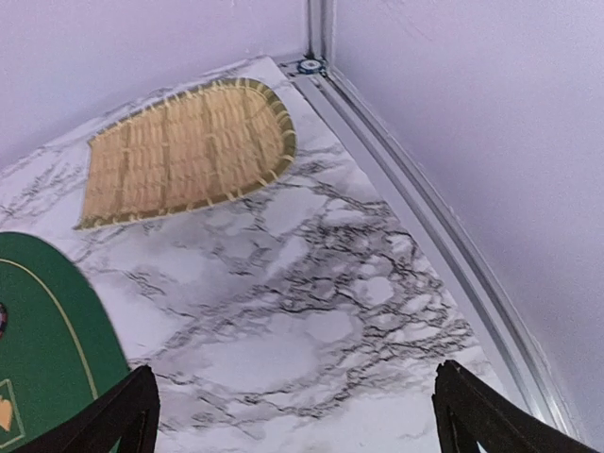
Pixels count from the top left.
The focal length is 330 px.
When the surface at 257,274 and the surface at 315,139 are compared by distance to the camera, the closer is the surface at 257,274.
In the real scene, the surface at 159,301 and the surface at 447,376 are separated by 0.212m, point to point.
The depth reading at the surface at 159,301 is 0.233m.
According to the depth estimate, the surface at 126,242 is 0.262m from the camera.
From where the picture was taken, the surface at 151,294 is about 0.236m away.
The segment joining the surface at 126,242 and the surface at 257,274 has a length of 0.124m.
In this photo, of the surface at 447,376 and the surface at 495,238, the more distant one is the surface at 495,238.
